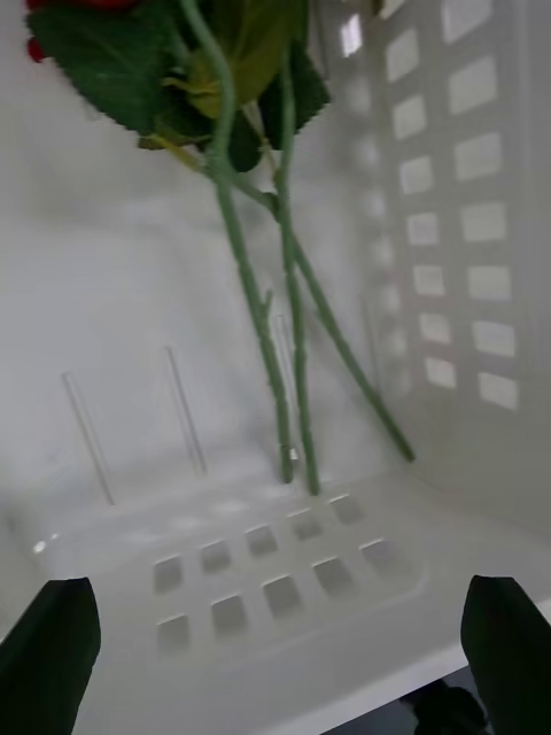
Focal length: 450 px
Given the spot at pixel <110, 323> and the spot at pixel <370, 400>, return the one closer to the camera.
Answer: spot at pixel <110, 323>
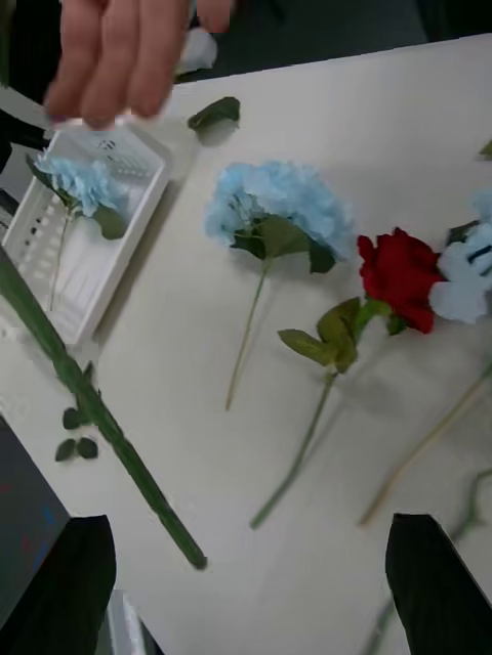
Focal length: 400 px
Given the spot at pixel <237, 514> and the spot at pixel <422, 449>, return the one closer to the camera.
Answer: spot at pixel <422, 449>
